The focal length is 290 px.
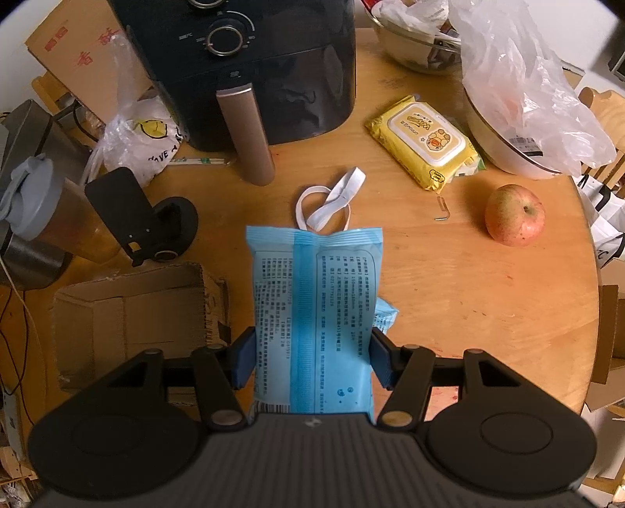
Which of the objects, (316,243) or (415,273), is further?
(415,273)

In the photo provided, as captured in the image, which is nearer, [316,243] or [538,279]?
[316,243]

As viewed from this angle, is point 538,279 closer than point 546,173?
No

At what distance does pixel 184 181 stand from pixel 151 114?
0.381 feet

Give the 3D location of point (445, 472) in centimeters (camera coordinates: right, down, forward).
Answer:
(2.5, 3.8, 3.9)

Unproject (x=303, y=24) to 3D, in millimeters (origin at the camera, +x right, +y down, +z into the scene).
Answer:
(-6, -215, 195)

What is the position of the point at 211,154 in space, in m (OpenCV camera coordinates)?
(-0.139, -0.152, 0.371)

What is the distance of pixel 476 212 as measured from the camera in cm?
32.3

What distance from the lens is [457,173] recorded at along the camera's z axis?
1.098 feet

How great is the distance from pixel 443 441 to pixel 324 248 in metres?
0.102

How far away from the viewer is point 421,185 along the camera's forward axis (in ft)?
1.074

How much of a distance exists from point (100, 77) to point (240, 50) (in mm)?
320

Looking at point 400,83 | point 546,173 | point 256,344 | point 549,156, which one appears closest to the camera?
point 256,344

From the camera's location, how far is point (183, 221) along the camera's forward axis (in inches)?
13.61

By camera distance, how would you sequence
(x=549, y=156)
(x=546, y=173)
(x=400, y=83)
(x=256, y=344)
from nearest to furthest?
(x=256, y=344)
(x=549, y=156)
(x=546, y=173)
(x=400, y=83)

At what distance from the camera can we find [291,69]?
0.791 feet

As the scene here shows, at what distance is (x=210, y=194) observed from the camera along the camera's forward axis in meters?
0.356

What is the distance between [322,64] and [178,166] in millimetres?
248

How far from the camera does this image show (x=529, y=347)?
27.2 cm

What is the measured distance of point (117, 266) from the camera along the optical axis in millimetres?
337

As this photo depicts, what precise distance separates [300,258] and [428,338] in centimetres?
22.0

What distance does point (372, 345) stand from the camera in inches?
4.77

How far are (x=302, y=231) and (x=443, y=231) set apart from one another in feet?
0.803
